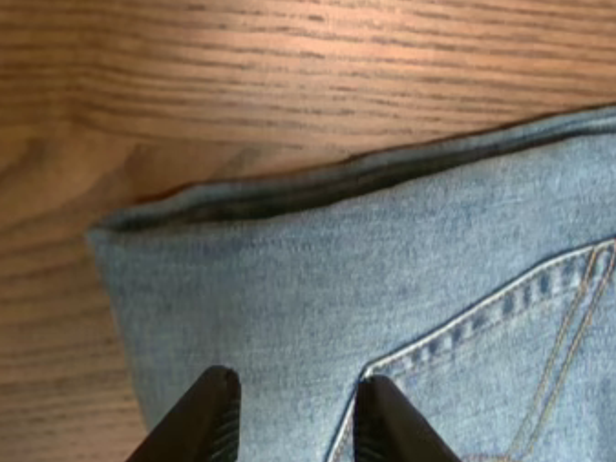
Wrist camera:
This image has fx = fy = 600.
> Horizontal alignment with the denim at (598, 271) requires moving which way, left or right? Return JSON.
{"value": "right"}
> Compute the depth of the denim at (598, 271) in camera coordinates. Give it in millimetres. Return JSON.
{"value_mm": 211}
